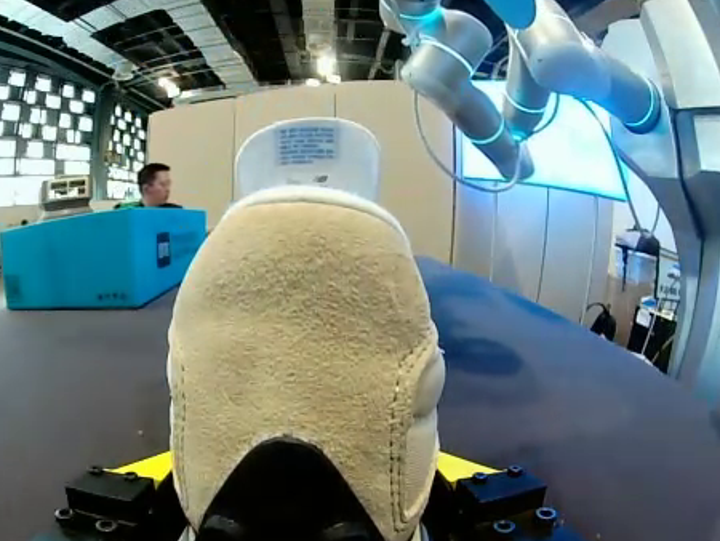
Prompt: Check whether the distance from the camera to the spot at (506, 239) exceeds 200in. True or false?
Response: False.

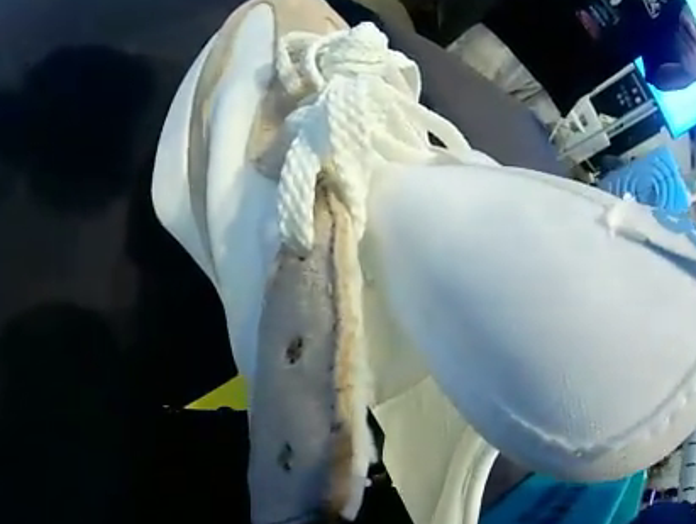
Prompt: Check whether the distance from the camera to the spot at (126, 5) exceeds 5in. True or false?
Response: True.

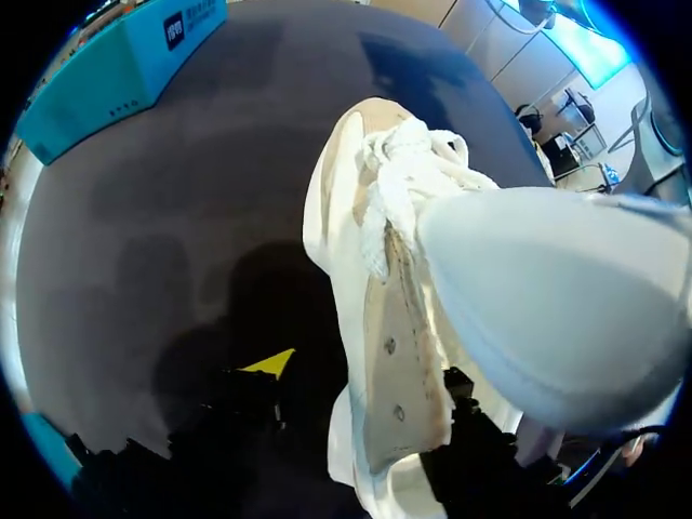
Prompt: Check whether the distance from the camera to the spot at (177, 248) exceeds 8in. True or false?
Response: False.

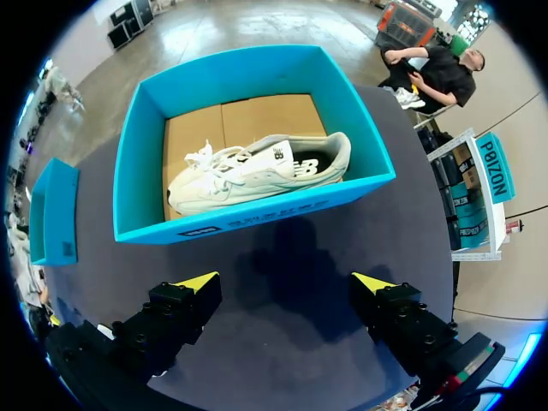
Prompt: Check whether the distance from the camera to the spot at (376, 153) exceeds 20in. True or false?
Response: False.

